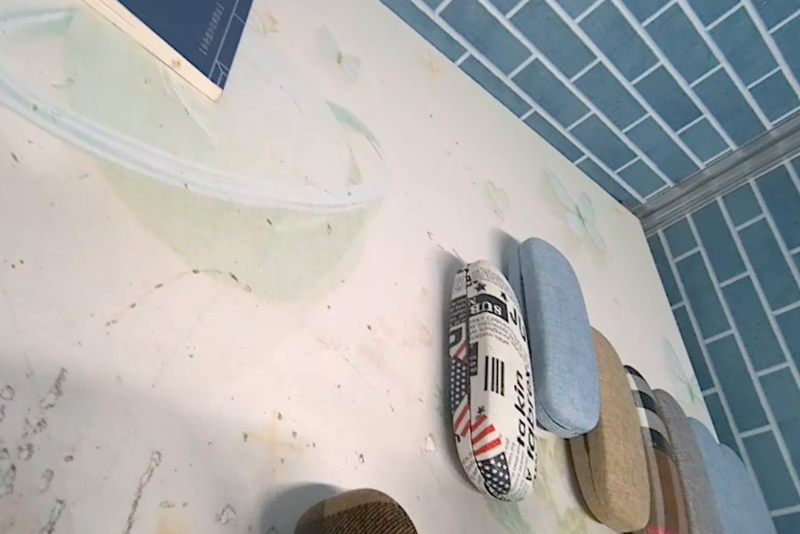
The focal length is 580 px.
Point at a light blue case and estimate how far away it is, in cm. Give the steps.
Position in the image: (539, 273)
Endpoints: (534, 237), (577, 435)
Size in the image = sqrt((577 - 534)^2 + (435 - 237)^2) = 203 px
True size ≈ 15.2 cm
Depth = focal length * true size / size in the image = 580 * 15.2 / 203 = 43.4 cm
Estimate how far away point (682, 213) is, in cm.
84.3
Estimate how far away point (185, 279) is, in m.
0.27
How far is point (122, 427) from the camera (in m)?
0.23
